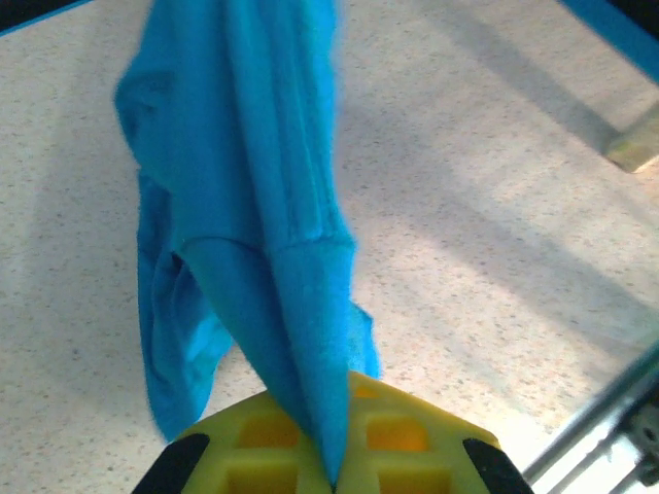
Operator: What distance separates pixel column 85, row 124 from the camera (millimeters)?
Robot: Its depth is about 442 millimetres.
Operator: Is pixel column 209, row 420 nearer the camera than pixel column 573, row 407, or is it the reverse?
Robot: Pixel column 209, row 420 is nearer.
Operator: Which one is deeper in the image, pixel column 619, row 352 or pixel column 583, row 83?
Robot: That's pixel column 583, row 83.
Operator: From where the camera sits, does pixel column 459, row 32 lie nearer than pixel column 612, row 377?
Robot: no
